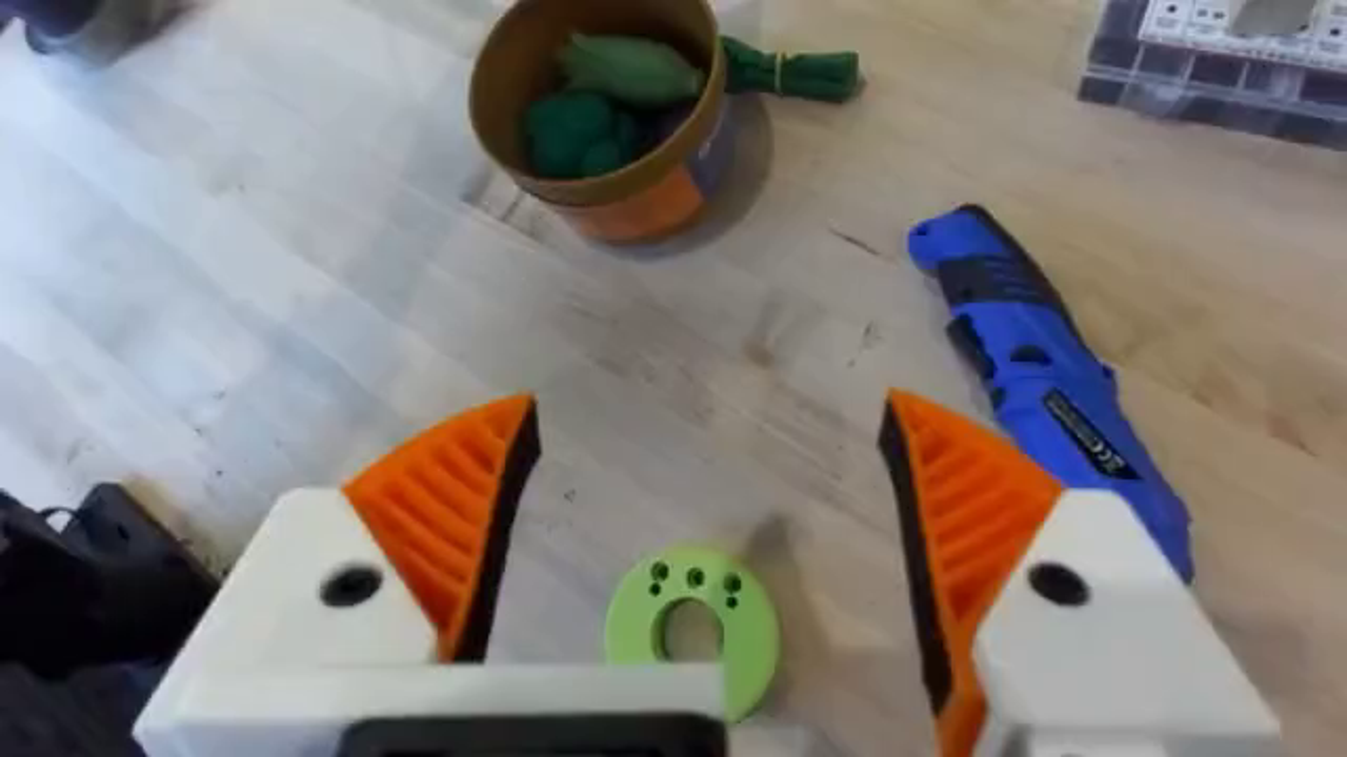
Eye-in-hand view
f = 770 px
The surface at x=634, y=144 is 4 cm above the table.
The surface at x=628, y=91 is 6 cm above the table.
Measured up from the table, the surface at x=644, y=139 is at 4 cm.
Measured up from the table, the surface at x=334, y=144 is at 0 cm.
